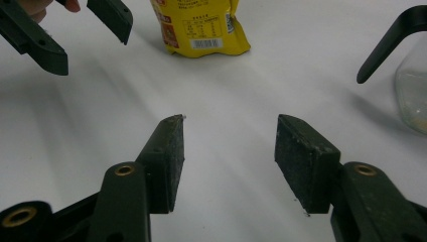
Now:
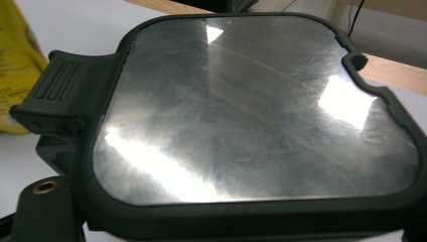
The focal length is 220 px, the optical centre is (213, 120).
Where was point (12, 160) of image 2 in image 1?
[194, 76]
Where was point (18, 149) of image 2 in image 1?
[196, 69]
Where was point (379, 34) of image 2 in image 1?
out of view
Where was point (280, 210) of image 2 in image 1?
out of view
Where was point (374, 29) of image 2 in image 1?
out of view
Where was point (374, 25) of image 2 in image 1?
out of view
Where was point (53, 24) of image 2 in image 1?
out of view
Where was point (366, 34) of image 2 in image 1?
out of view
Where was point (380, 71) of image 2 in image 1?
out of view
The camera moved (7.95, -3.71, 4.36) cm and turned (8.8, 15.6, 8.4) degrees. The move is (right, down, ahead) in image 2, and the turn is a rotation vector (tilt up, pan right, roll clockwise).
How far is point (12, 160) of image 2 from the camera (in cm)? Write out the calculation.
Match in image 1: (194, 76)
Lens distortion: small
Without the rotation = (194, 76) rotated by (-8.8, -15.6, -8.4) degrees = (127, 117)
Shift in x = 127 − 12 = 115 px
Pixels from centre = 127 − 213 = -86 px
Depth = (focal length × move right − pixels from centre × move ahead) ÷ shift = (220 × 7.95 − (-86) × 4.36) ÷ 115 = (1749 − (-374.96)) ÷ 115 = 2123.96 ÷ 115 = 18.5 cm
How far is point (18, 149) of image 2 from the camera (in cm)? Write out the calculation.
Match in image 1: (196, 69)
Lens distortion: small
Without the rotation = (196, 69) rotated by (-8.8, -15.6, -8.4) degrees = (129, 109)
Shift in x = 129 − 18 = 111 px
Pixels from centre = 129 − 213 = -84 px
Depth = (focal length × move right − pixels from centre × move ahead) ÷ shift = (220 × 7.95 − (-84) × 4.36) ÷ 111 = (1749 − (-366.24)) ÷ 111 = 2115.24 ÷ 111 = 19.1 cm
